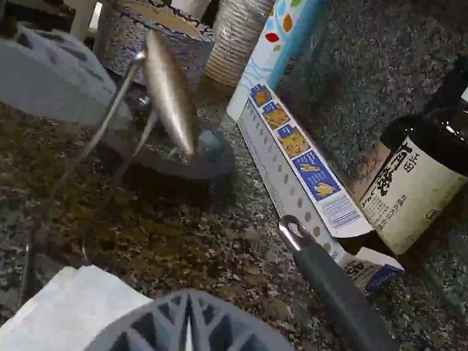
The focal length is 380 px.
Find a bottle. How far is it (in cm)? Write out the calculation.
Pixel: (418, 179)
Edges: (402, 140), (463, 184)
Span in pixels = √((463 − 402)² + (184 − 140)²) = 75 px
Physical span ≈ 6.7 cm
Distance = focal length × physical span / span in pixels = 380 × 6.7 / 75 = 33.9 cm
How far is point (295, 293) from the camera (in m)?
0.312
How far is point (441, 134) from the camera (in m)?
0.315
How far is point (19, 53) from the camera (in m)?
0.143
